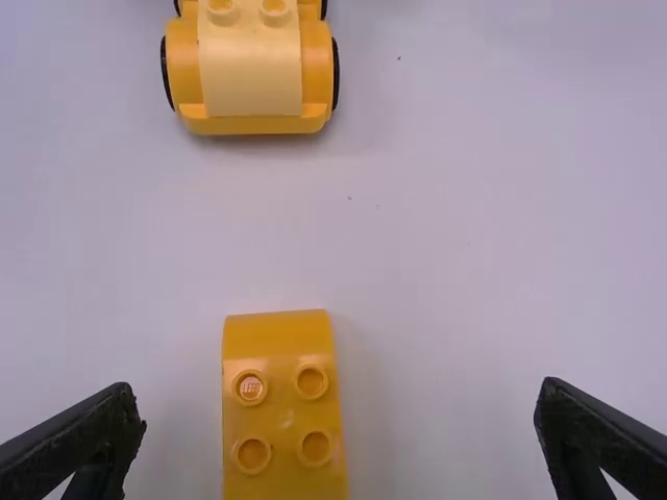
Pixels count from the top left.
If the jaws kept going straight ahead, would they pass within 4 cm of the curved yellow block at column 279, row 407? yes
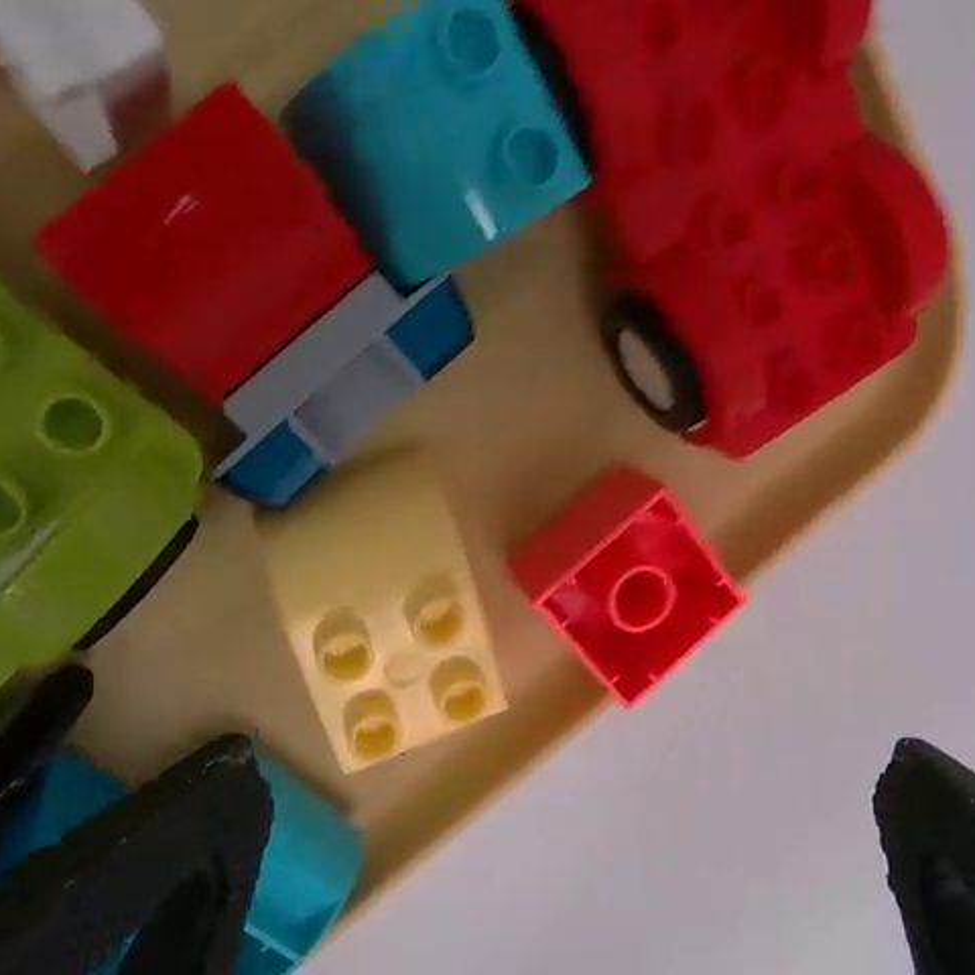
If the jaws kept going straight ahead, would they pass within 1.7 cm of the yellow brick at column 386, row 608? no
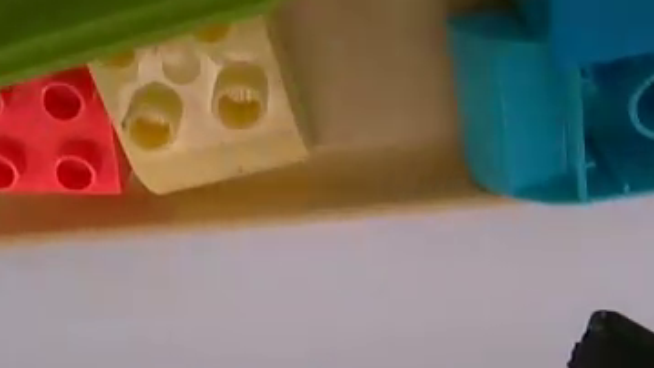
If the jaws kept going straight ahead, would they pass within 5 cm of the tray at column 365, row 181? yes
